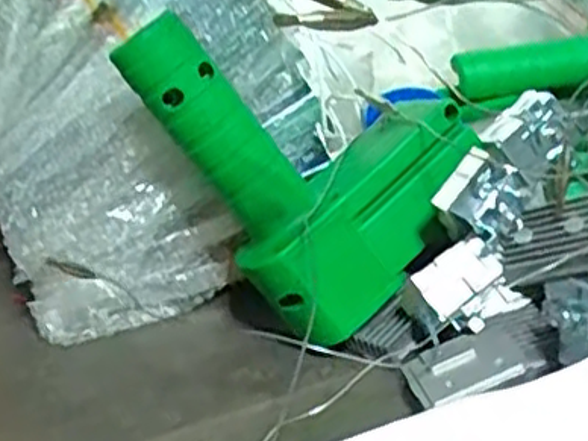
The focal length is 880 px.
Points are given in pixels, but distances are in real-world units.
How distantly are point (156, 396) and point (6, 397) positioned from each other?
6.8cm

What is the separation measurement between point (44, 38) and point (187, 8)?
0.089 m

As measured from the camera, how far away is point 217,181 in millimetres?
371

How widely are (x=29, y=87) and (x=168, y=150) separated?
0.098 m

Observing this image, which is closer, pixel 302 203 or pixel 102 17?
pixel 302 203

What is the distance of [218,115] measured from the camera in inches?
14.14

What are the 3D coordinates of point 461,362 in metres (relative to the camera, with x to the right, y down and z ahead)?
(0.067, 0.057, 0.350)

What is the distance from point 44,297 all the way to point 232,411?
0.371ft

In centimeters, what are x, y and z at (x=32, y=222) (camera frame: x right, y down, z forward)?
(-11.6, 0.1, 40.1)

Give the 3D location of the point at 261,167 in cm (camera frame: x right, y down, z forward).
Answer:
(-1.4, -2.2, 37.0)

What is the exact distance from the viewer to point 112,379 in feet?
1.293

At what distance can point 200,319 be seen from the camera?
0.437 meters

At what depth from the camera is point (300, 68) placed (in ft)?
1.383

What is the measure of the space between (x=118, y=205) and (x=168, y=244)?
3.2cm

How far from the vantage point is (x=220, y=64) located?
1.283ft

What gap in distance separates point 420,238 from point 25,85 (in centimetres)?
21.5

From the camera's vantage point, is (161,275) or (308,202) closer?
(308,202)

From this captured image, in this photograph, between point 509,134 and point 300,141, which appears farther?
point 300,141

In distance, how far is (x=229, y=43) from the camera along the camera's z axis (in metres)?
0.391

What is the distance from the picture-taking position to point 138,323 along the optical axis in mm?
438

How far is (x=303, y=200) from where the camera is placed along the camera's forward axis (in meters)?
0.371
